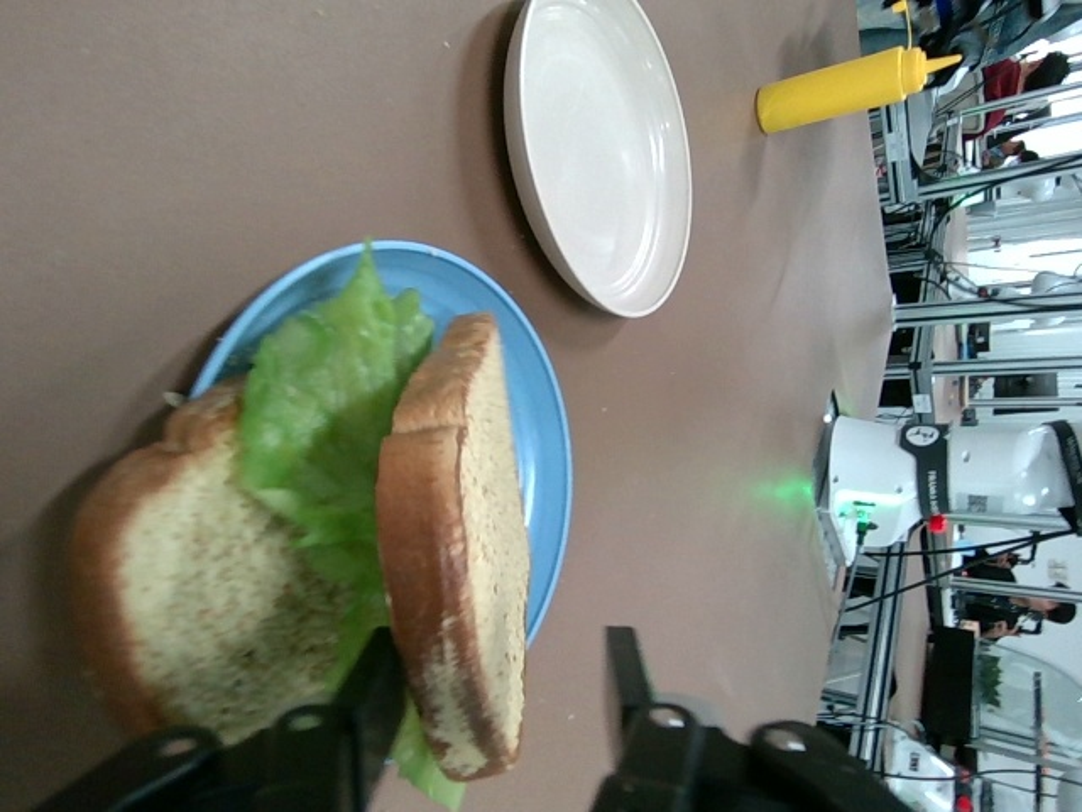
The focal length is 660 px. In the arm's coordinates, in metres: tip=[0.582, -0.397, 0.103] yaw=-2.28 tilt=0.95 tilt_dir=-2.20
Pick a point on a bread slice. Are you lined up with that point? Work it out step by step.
Bread slice: at (448, 499)
Going straight down, the gripper lands at: (369, 622)
Gap right in the image ≈ -0.025 m (measured in the arm's xy plane; from this camera angle, the point appears right of the landing spot)
Gap up in the image ≈ 0.044 m
Image right, in the arm's axes = (cos(yaw), sin(yaw)) = (cos(-2.28), sin(-2.28)) = (-0.651, -0.759)
Image up, in the arm's axes = (-sin(yaw), cos(yaw)) = (0.759, -0.651)
Move = gap right × image right + gap up × image up = -0.025 × (-0.651, -0.759) + 0.044 × (0.759, -0.651) = (0.050, -0.010) m
New position = tip + move = (0.582, -0.397) + (0.050, -0.010) = (0.632, -0.407) m
Distance to move = √(0.050² + (-0.010)²) = 0.051 m
Lined up (within 0.02 m)? 0.051 ≥ 0.02, so no
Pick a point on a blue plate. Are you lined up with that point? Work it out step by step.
Blue plate: at (452, 286)
Going straight down, the gripper lands at: (369, 622)
Gap right in the image ≈ 0.086 m
Gap up in the image ≈ 0.116 m
Image right, in the arm's axes = (cos(yaw), sin(yaw)) = (cos(-2.28), sin(-2.28)) = (-0.651, -0.759)
Image up, in the arm's axes = (-sin(yaw), cos(yaw)) = (0.759, -0.651)
Move = gap right × image right + gap up × image up = 0.086 × (-0.651, -0.759) + 0.116 × (0.759, -0.651) = (0.032, -0.141) m
New position = tip + move = (0.582, -0.397) + (0.032, -0.141) = (0.614, -0.538) m
Distance to move = √(0.032² + (-0.141)²) = 0.145 m
Lined up (within 0.02 m)? 0.145 ≥ 0.02, so no
